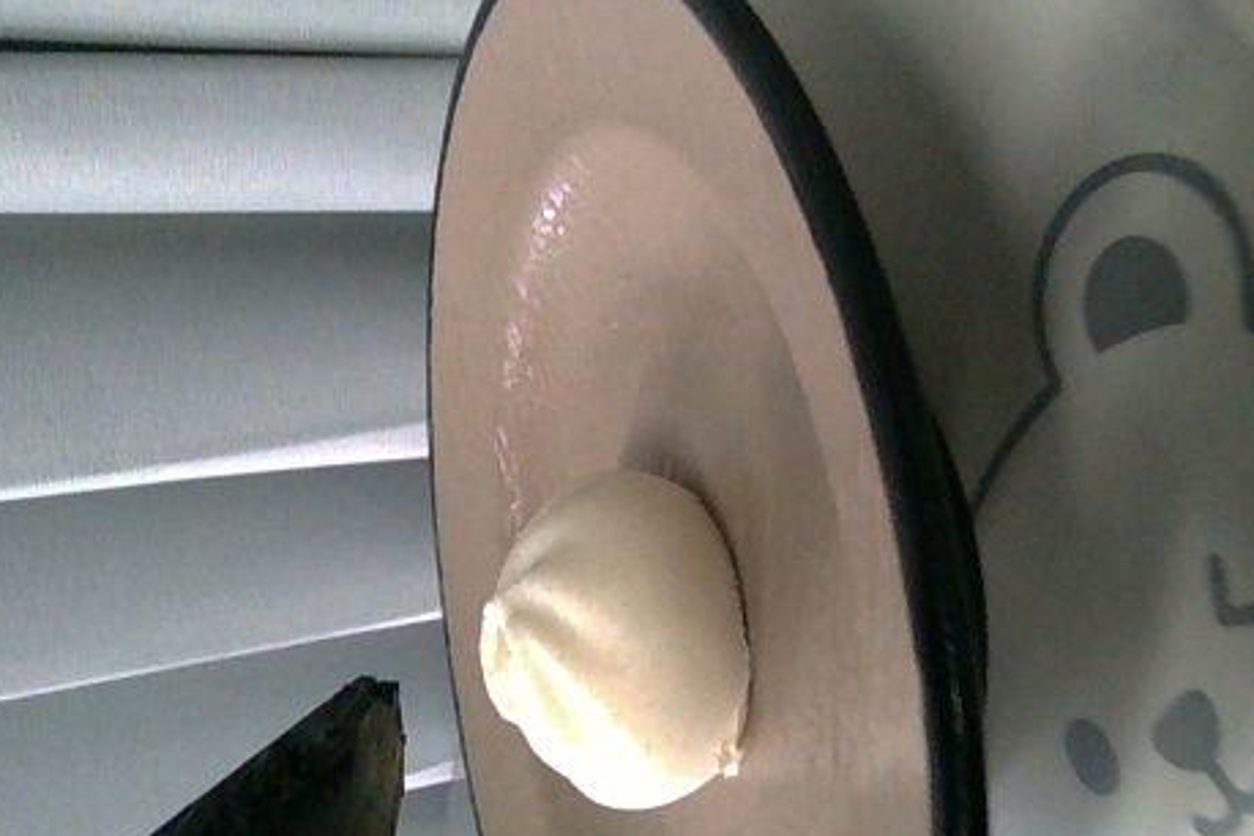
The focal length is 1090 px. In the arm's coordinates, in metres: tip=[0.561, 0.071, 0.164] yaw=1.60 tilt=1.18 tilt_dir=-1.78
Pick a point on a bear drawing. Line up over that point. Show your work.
Bear drawing: at (1219, 700)
Spot straight below the gripper: (1229, 622)
Error right in the image ≈ 0.000 m
Error up in the image ≈ -0.010 m
Image right, in the arm's axes = (cos(yaw), sin(yaw)) = (cos(1.60), sin(1.60)) = (-0.029, 1.000)
Image up, in the arm's axes = (-sin(yaw), cos(yaw)) = (-1.000, -0.029)
Move = error right * image right + error up * image up = 0.000 * (-0.029, 1.000) + (-0.010) * (-1.000, -0.029) = (0.010, 0.000) m
Target = tip + move = (0.561, 0.071) + (0.010, 0.000) = (0.571, 0.071) m
Length of the move = sqrt(0.010^2 + 0.000^2) = 0.010 m
Lined up to begin with (within 0.02 m)? 0.010 < 0.02, so yes
